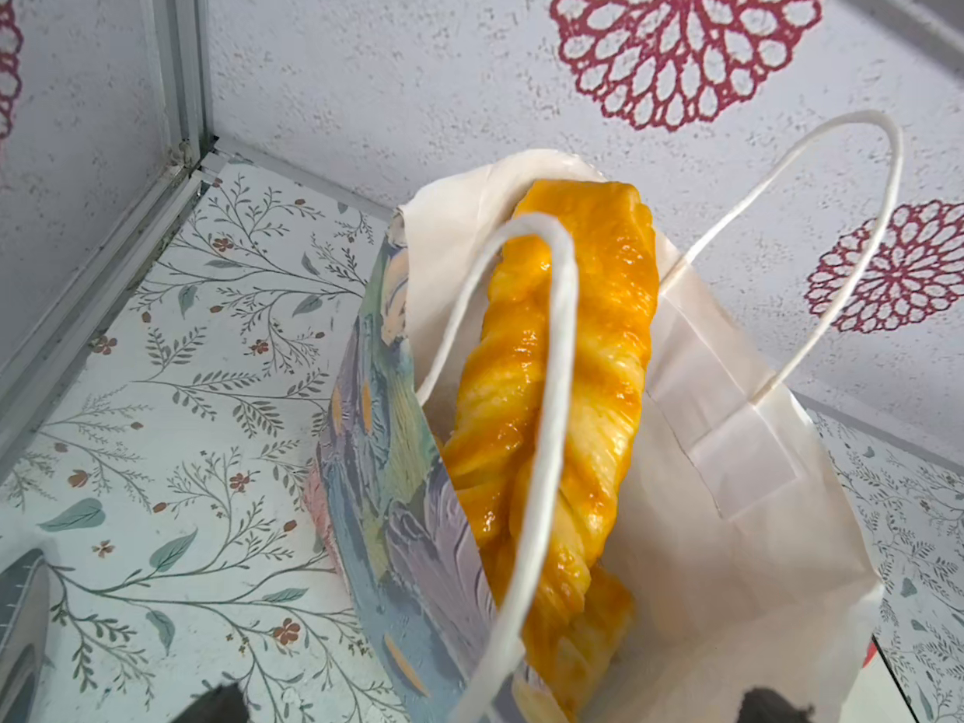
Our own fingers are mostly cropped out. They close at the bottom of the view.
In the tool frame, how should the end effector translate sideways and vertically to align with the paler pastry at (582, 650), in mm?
43 millimeters to the right / 119 millimeters down
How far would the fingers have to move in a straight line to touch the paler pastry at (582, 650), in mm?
~173 millimeters
